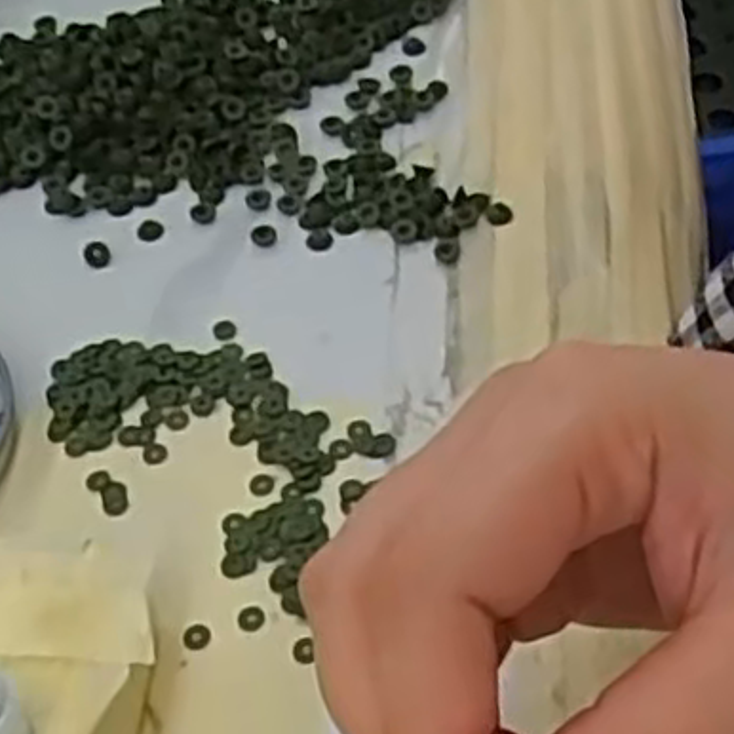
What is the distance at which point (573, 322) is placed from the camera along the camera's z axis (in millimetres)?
333

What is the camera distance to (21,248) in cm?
36.8

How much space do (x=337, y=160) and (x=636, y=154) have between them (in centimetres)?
8.6

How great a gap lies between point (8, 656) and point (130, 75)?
197mm

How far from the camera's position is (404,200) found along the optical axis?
0.362m

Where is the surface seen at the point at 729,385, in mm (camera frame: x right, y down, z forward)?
(57, 3, 202)

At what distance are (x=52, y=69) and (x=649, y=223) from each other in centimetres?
18.3

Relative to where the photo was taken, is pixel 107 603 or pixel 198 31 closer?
pixel 107 603

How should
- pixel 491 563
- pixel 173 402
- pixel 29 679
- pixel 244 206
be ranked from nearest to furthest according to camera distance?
pixel 491 563 → pixel 29 679 → pixel 173 402 → pixel 244 206

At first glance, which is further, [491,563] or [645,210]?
[645,210]

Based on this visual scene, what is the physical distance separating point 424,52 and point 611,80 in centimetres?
6.0

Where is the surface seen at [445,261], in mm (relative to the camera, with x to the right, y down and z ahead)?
(22, -28, 350)

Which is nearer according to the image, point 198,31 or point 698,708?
point 698,708

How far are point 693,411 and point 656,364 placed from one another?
0.011m

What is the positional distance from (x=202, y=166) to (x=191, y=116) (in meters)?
0.017

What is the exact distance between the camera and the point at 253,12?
42.0 cm

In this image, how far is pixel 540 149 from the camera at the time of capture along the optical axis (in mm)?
366

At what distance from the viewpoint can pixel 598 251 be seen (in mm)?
342

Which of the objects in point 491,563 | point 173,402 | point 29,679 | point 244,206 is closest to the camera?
point 491,563

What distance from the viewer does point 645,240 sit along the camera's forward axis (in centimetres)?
34.8

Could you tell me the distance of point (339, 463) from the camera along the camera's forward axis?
31.2 centimetres

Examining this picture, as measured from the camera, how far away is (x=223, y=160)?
378mm

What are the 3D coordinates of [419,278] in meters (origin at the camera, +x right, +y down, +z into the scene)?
(0.014, -0.024, 0.348)
